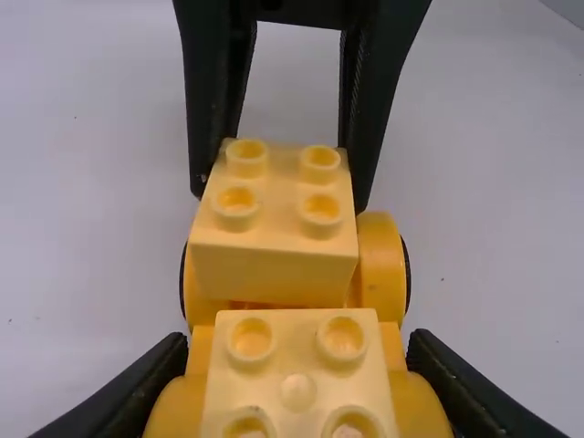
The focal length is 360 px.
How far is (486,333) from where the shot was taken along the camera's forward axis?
0.114 m

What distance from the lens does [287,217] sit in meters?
0.075

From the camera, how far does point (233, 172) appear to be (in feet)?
0.271

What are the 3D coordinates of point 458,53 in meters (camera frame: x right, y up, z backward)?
(0.113, 0.121, -0.253)

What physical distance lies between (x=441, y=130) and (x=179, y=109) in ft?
0.458

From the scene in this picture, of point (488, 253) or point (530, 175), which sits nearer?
point (488, 253)

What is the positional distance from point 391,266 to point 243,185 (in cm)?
4.0

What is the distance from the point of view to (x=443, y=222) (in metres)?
0.145

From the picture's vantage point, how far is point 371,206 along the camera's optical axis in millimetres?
148

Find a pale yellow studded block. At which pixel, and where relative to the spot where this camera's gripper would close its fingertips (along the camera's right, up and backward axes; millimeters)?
(297, 396), offset (-1, 7, 39)

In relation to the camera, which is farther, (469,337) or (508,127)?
(508,127)

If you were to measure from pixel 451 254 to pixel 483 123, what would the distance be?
100 millimetres

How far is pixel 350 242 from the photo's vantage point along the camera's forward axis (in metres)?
0.071

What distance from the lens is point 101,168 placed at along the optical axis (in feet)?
0.511

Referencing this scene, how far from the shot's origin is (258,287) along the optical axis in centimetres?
7.6

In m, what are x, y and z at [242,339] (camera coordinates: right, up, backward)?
(-0.010, -0.021, -0.063)

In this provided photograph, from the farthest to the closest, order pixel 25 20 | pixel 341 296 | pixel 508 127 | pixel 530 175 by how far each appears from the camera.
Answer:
pixel 25 20, pixel 508 127, pixel 530 175, pixel 341 296

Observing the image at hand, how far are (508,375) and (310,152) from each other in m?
0.089
